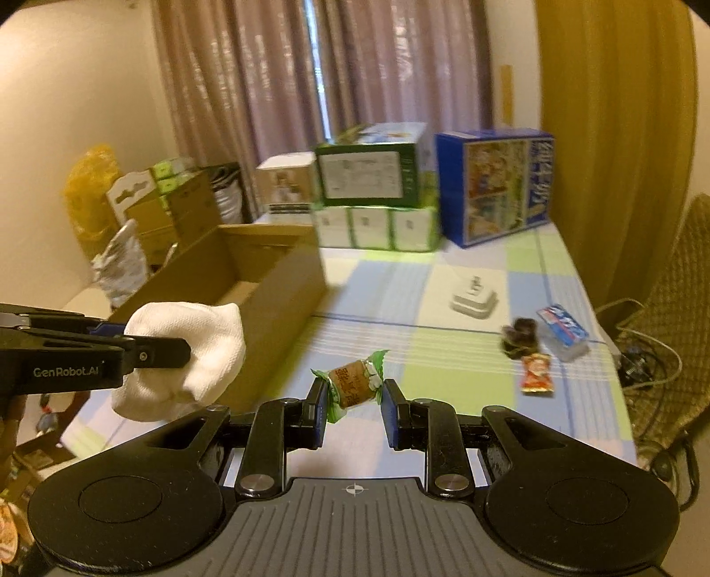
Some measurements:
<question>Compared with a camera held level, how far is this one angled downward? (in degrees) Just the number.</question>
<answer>35</answer>
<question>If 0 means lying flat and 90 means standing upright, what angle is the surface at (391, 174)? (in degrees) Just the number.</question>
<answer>90</answer>
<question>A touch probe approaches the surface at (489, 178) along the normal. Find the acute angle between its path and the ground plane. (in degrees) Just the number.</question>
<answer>1</answer>
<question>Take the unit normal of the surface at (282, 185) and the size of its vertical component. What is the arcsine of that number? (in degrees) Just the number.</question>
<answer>0</answer>
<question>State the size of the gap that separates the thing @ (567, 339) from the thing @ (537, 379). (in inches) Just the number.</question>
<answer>0.6</answer>
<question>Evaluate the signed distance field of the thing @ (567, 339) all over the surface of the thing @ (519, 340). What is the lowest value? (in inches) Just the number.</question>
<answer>0.5</answer>
